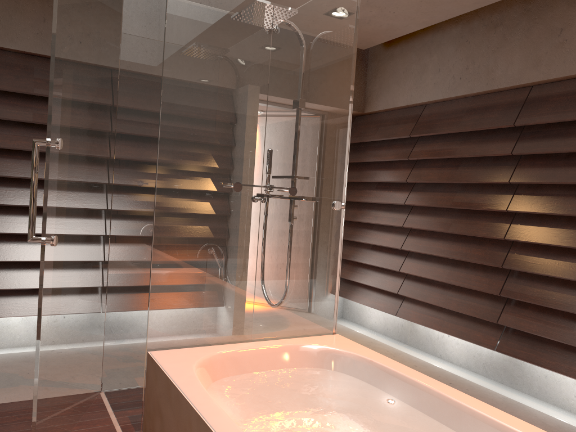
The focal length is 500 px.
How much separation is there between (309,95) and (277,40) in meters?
0.27

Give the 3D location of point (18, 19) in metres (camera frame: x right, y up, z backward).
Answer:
(-1.81, 1.32, -3.36)

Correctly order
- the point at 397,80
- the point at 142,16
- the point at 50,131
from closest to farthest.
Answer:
the point at 50,131 → the point at 142,16 → the point at 397,80

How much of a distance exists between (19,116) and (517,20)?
135 inches

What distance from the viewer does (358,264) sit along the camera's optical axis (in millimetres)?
4817

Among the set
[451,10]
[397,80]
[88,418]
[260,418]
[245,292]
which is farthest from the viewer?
[397,80]

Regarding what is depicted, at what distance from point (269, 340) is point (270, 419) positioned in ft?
2.02

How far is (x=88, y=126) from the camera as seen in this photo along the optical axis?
2216mm

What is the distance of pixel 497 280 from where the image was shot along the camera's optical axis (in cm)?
342

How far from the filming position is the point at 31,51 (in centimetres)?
341

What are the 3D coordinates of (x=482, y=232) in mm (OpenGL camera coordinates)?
(1365, -113, -3504)

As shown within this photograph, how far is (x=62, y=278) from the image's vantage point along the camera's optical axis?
2028mm

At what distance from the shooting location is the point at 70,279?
6.96ft

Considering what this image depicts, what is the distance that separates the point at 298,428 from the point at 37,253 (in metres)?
2.63

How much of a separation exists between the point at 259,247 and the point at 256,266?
3.2 inches

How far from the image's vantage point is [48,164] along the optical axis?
1816 millimetres

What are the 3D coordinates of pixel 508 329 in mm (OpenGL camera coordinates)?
(1492, -766, -3370)

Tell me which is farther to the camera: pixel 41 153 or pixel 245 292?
pixel 41 153

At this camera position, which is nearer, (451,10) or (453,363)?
(451,10)

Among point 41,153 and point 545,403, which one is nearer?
point 545,403

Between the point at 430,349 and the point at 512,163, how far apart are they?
166 cm

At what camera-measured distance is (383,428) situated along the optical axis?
62.5 inches

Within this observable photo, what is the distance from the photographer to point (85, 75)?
2.14m
